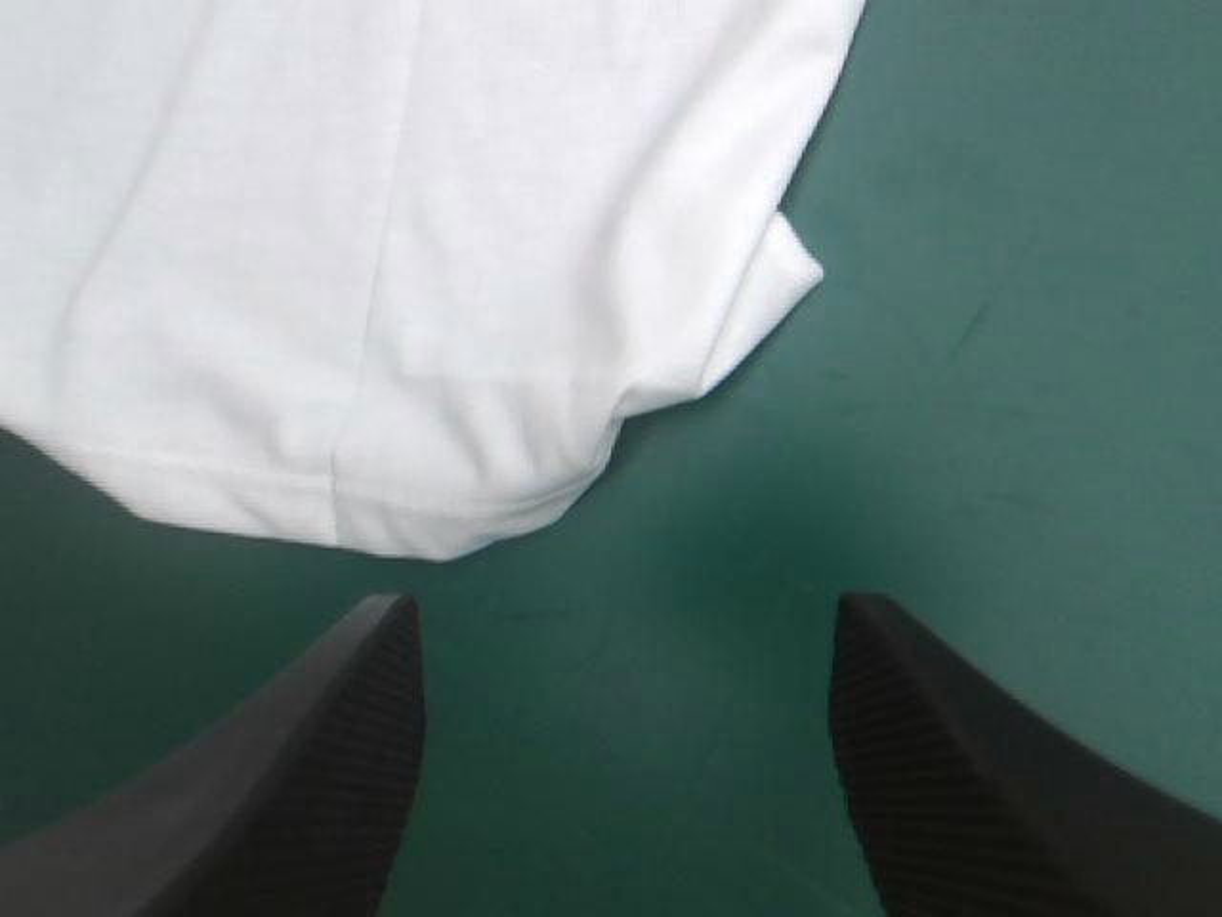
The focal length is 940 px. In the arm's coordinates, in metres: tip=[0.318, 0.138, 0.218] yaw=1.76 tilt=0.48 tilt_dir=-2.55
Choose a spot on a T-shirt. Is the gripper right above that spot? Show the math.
T-shirt: pixel (354, 266)
Spot straight below the gripper: (710, 574)
Error right in the picture ≈ -0.104 m
Error up in the picture ≈ 0.085 m
Picture right, in the arm's axes = (cos(yaw), sin(yaw)) = (cos(1.76), sin(1.76)) = (-0.188, 0.982)
Picture up, in the arm's axes = (-sin(yaw), cos(yaw)) = (-0.982, -0.188)
Move = error right * picture right + error up * picture up = -0.104 * (-0.188, 0.982) + 0.085 * (-0.982, -0.188) = (-0.064, -0.118) m
Goal = tip + move = (0.318, 0.138) + (-0.064, -0.118) = (0.254, 0.020) m
Length of the move = sqrt((-0.064)^2 + (-0.118)^2) = 0.134 m
Lined up (within 0.02 m)? 0.134 >= 0.02, so no
